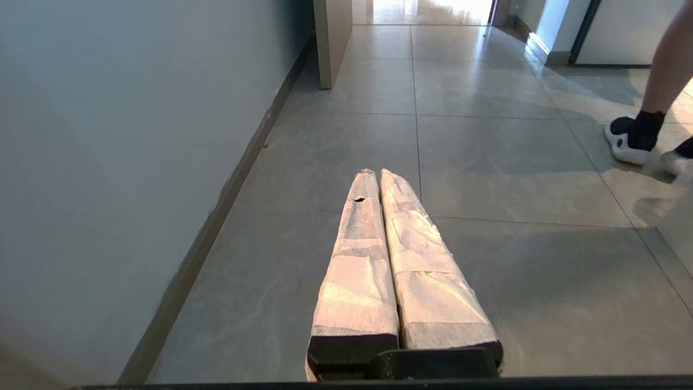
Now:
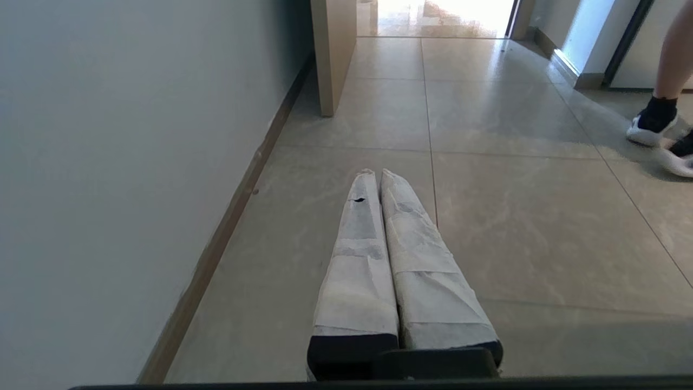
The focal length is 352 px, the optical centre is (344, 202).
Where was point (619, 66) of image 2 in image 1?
[582, 45]
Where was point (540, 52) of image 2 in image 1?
[517, 36]
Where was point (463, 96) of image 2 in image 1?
[446, 72]
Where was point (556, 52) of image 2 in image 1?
[531, 35]
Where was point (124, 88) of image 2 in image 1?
[176, 35]
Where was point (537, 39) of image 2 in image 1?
[515, 25]
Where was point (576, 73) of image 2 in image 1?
[546, 52]
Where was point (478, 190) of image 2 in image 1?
[455, 143]
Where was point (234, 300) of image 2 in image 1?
[252, 220]
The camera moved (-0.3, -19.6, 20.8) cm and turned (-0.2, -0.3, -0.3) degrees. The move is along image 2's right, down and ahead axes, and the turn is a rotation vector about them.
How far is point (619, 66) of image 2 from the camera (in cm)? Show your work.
Match in image 1: (582, 45)
Lens distortion: small
Corrected for the turn = (582, 45) rotated by (0.2, 0.3, 0.3) degrees = (586, 44)
Disparity in x = 586 - 619 = -33 px
Pixels from centre = 586 - 344 = 242 px
Depth = (focal length * move right - pixels from centre * move ahead) / disparity = (352 * (-0.3) - 242 * 20.8) / (-33) = (-105.6 - 5033.6) / (-33) = -5139.2 / (-33) = 155.7 cm
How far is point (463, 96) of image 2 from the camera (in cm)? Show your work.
Match in image 1: (446, 72)
Lens distortion: small
Corrected for the turn = (446, 72) rotated by (0.2, 0.3, 0.3) degrees = (449, 71)
Disparity in y = 71 - 96 = -25 px
Pixels from centre = 71 - 202 = -131 px
Depth = (focal length * move down - pixels from centre * move ahead) / disparity = (352 * (-19.6) - (-131) * 20.8) / (-25) = (-6899.2 - (-2724.8)) / (-25) = -4174.4 / (-25) = 167.0 cm
